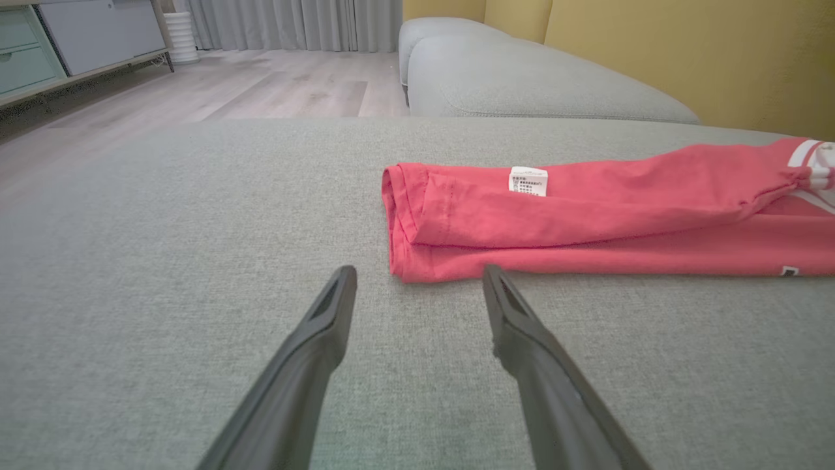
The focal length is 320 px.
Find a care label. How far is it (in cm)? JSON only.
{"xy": [529, 178], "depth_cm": 21.9}
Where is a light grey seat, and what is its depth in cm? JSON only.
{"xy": [503, 77], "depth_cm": 67.4}
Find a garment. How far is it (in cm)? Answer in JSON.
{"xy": [708, 209], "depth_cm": 18.8}
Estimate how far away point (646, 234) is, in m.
0.192
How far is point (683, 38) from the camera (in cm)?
72.2
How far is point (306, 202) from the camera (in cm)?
23.1
